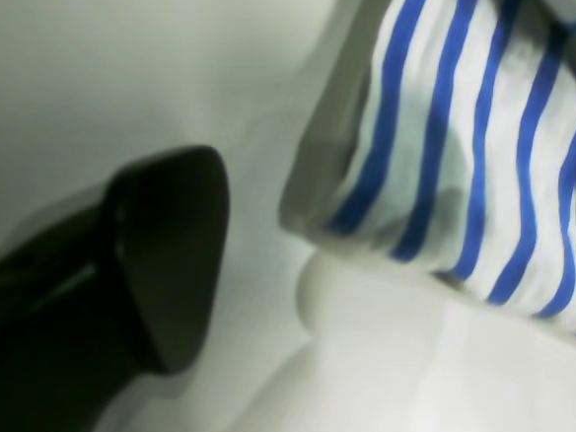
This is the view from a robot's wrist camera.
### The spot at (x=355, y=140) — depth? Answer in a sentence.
From where the picture was taken, the spot at (x=355, y=140) is about 13.6 cm away.

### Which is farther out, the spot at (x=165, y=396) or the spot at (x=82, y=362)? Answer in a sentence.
Between the spot at (x=165, y=396) and the spot at (x=82, y=362), the one lying at greater depth is the spot at (x=165, y=396).

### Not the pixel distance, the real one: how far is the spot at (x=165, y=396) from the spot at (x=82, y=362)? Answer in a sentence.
The distance from the spot at (x=165, y=396) to the spot at (x=82, y=362) is 4.6 cm.

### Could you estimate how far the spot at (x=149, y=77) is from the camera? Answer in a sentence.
From the viewpoint of this photo, the spot at (x=149, y=77) is 12.7 cm away.

